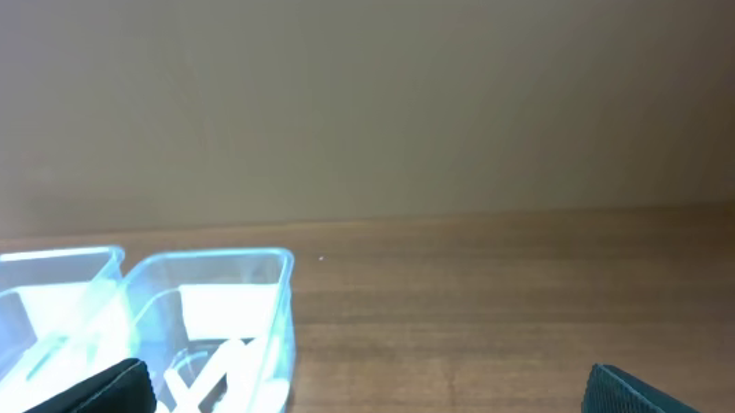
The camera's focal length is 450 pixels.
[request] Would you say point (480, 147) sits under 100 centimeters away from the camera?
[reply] yes
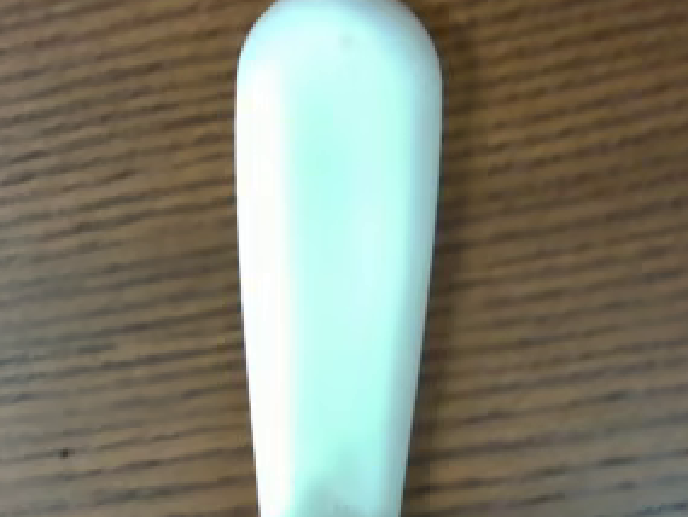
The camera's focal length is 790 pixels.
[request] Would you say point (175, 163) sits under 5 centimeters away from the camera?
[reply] no
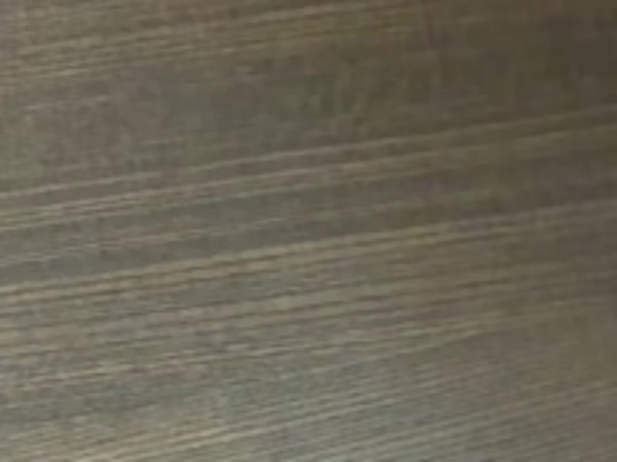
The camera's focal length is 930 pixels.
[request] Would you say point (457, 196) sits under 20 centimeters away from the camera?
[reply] no
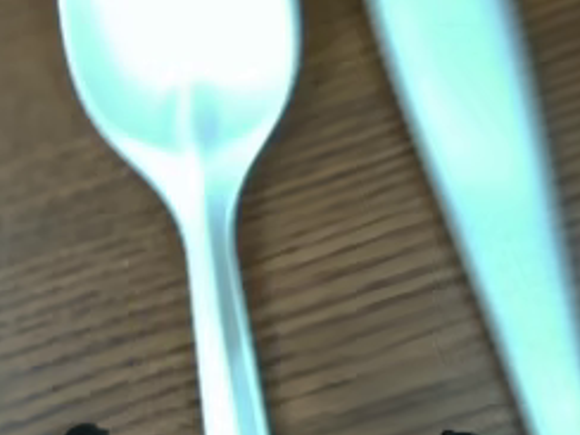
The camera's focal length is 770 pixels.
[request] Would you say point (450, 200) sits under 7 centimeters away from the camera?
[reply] no
